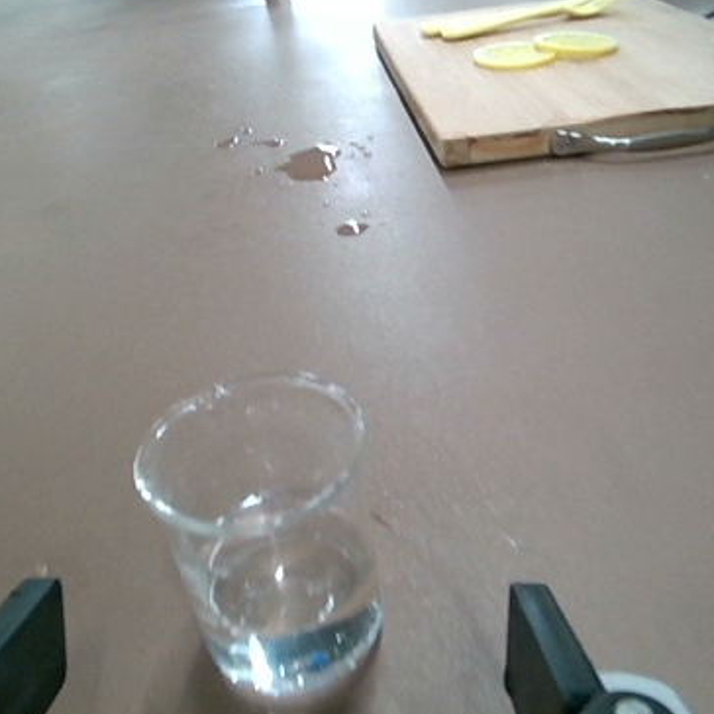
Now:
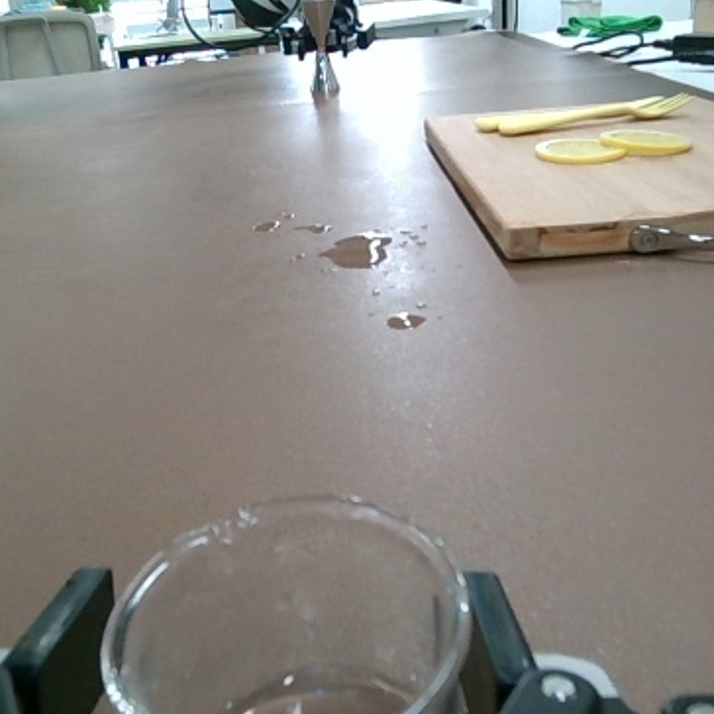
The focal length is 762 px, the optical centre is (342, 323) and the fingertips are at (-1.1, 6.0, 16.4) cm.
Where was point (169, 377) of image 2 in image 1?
[150, 289]
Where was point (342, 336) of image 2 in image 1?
[297, 245]
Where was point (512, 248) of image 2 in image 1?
[446, 156]
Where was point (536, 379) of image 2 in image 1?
[459, 274]
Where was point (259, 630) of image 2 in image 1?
[238, 468]
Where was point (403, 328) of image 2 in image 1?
[350, 235]
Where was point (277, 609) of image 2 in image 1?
[247, 451]
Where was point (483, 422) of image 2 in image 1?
[414, 313]
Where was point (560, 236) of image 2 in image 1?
[488, 144]
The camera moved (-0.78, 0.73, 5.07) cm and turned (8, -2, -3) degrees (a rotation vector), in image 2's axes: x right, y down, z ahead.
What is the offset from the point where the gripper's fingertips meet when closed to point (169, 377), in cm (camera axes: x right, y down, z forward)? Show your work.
Same point in image 1: (150, 289)
Lens distortion: small
Without the rotation = (150, 289) rotated by (-8, 2, 3) degrees = (177, 386)
Parallax in y = 386 - 377 = 9 px, too small to triangulate
Depth by eye ≈ 29.4 cm
Right of the camera = (x - centre x) * depth / focal length = (169 - 342) * 29.4 / 762 = -6.7 cm
Down from the camera = (y - centre y) * depth / focal length = (377 - 323) * 29.4 / 762 = 2.1 cm
Offset = (right, down, depth) - fingertips = (-6.7, 2.1, 29.4) - (-1.1, 6.0, 16.4) = (-5.6, -3.9, 13.0) cm
Is that point where the fingertips would close? no
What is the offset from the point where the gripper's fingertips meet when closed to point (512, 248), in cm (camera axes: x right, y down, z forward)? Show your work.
Same point in image 1: (446, 156)
Lens distortion: small
Without the rotation = (446, 156) rotated by (-8, 2, 3) degrees = (477, 270)
Parallax in x = 477 - 512 = -35 px
Pixels from centre = 477 - 342 = 135 px
Depth = (focal length * move right - pixels from centre * move ahead) / parallax = (762 * (-0.78) - 135 * 5.07) / (-35) = (-594.36 - 684.45) / (-35) = -1278.81 / (-35) = 36.5 cm
Right of the camera = (x - centre x) * depth / focal length = (512 - 342) * 36.5 / 762 = 8.1 cm
Down from the camera = (y - centre y) * depth / focal length = (248 - 323) * 36.5 / 762 = -3.6 cm
Offset = (right, down, depth) - fingertips = (8.1, -3.6, 36.5) - (-1.1, 6.0, 16.4) = (9.2, -9.6, 20.1) cm
Is that point where the fingertips would close? no
